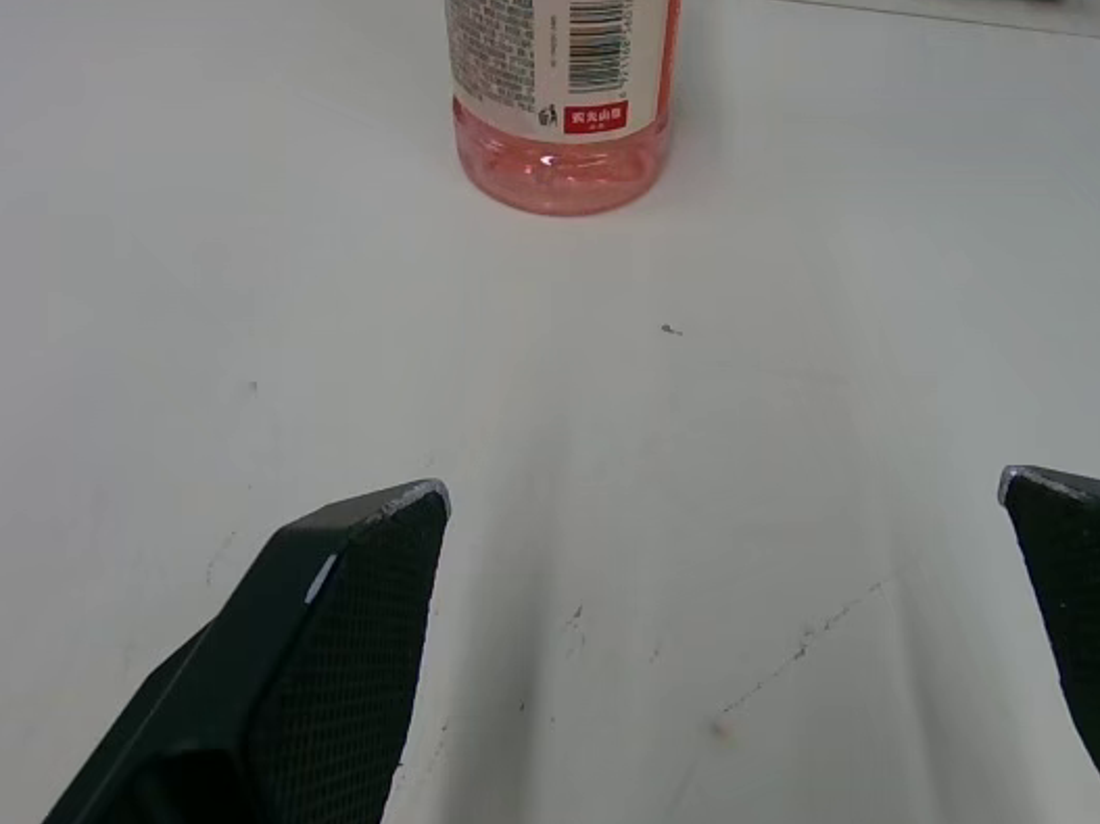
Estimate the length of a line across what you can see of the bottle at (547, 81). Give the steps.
True span ~ 5.5 cm
Opposite edges: (456, 81), (671, 81)
Span in the image = 671 - 456 = 215 px
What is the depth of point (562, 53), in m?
0.19
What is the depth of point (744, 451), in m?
0.18
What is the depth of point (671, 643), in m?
0.15
